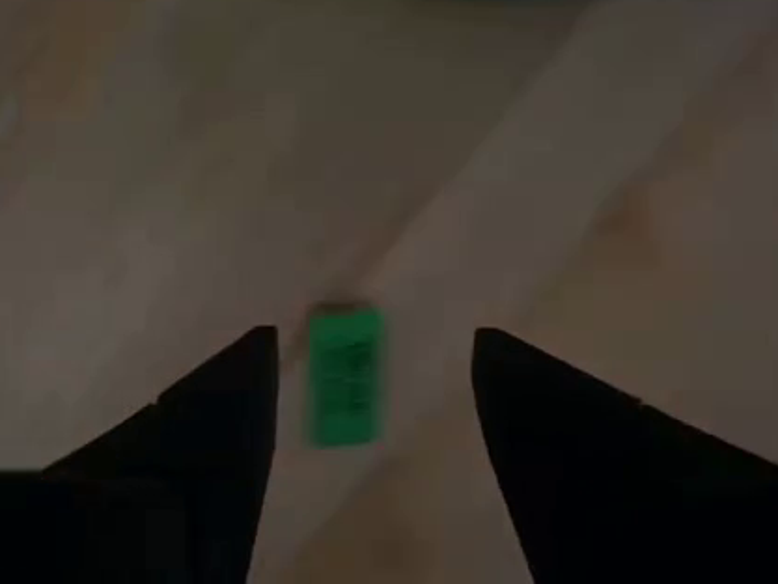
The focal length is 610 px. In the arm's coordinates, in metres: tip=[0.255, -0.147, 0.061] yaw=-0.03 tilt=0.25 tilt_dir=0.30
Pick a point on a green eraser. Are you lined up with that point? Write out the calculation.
Green eraser: pixel (344, 374)
Going straight down, the gripper lands at: (303, 252)
Error right in the image ≈ 0.013 m
Error up in the image ≈ -0.042 m
Image right, in the arm's axes = (cos(yaw), sin(yaw)) = (cos(-0.03), sin(-0.03)) = (1.000, -0.030)
Image up, in the arm's axes = (-sin(yaw), cos(yaw)) = (0.030, 1.000)
Move = error right × image right + error up × image up = 0.013 × (1.000, -0.030) + (-0.042) × (0.030, 1.000) = (0.012, -0.042) m
Goal = tip + move = (0.255, -0.147) + (0.012, -0.042) = (0.267, -0.189) m
Length of the move = √(0.012² + (-0.042)²) = 0.044 m
Lined up (within 0.02 m)? 0.044 ≥ 0.02, so no
